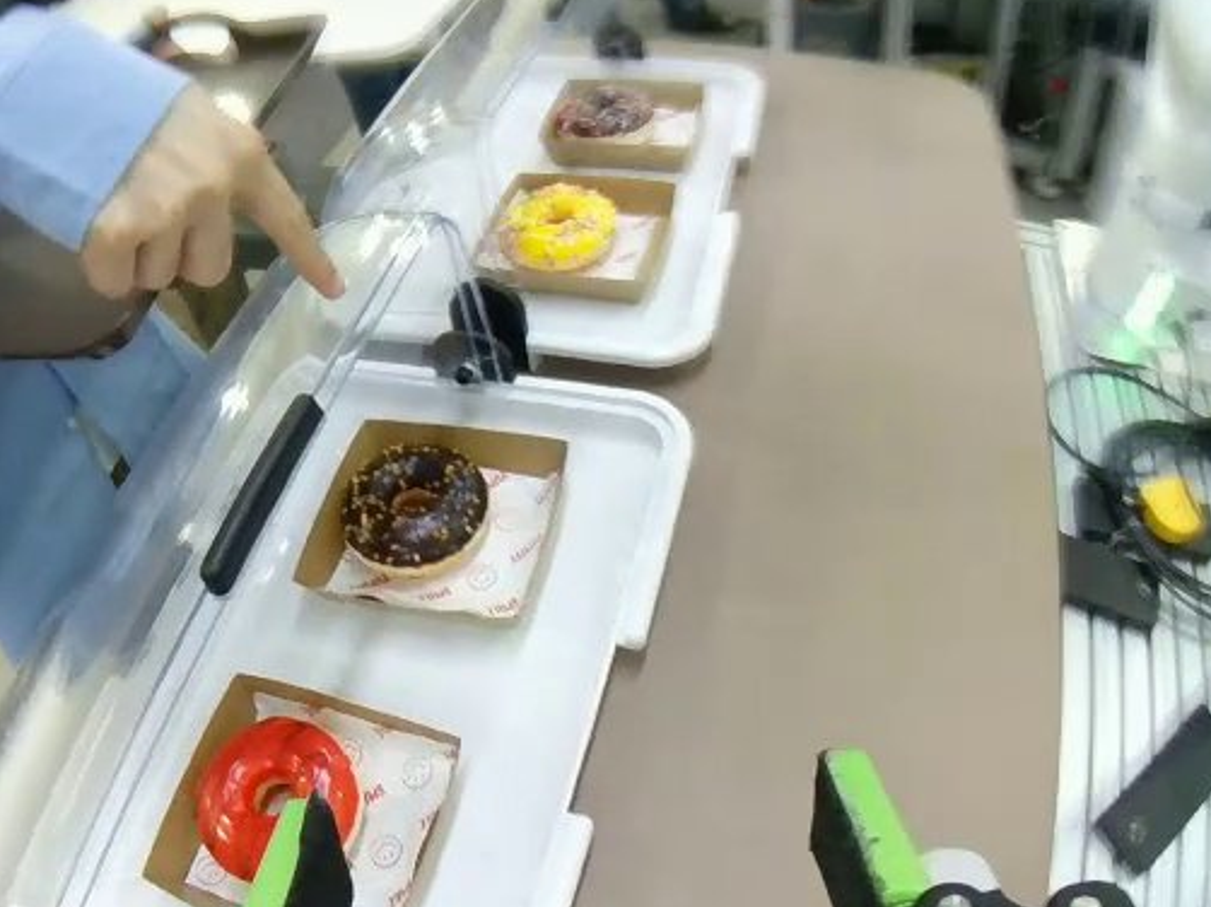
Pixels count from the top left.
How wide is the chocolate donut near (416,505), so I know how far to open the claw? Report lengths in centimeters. Approximately 8.8 cm
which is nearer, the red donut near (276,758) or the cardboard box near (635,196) The red donut
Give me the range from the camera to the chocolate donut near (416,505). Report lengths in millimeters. Approximately 531 mm
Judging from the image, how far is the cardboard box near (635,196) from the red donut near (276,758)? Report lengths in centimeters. Approximately 53.1 cm
